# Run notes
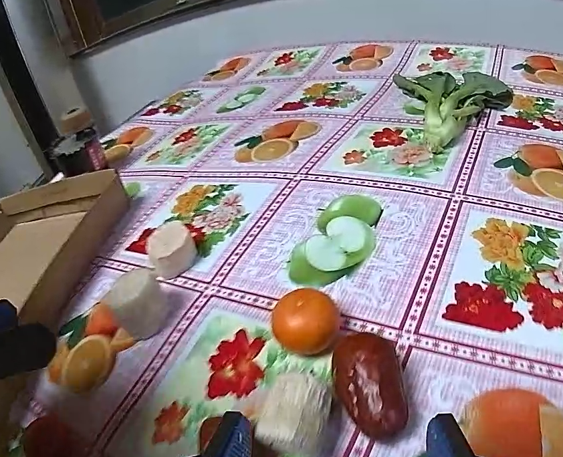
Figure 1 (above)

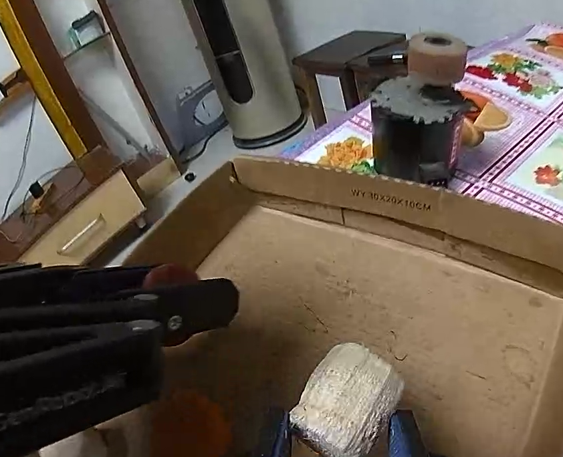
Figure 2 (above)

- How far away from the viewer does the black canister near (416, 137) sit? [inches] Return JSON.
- {"estimate_in": 8.9}
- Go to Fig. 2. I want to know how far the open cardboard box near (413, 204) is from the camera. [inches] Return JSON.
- {"estimate_in": 7.4}
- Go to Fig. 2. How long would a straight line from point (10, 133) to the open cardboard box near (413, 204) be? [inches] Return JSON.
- {"estimate_in": 77.6}
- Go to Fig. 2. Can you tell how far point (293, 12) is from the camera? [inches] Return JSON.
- {"estimate_in": 71.2}
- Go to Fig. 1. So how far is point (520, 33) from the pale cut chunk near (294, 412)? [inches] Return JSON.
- {"estimate_in": 50.1}
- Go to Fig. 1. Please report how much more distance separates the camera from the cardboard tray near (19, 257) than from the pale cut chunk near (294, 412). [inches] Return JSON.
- {"estimate_in": 8.5}
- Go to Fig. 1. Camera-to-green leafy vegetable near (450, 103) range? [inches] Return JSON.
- {"estimate_in": 13.2}
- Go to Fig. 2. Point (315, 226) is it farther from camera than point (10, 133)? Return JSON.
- {"estimate": false}
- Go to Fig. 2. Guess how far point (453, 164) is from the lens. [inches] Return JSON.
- {"estimate_in": 9.6}
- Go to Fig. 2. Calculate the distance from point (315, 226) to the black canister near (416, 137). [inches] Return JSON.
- {"estimate_in": 3.1}
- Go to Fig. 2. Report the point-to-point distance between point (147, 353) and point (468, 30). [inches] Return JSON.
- {"estimate_in": 58.4}
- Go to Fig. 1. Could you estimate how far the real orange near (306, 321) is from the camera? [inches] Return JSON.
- {"estimate_in": 7.3}
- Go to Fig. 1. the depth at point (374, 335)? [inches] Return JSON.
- {"estimate_in": 6.5}
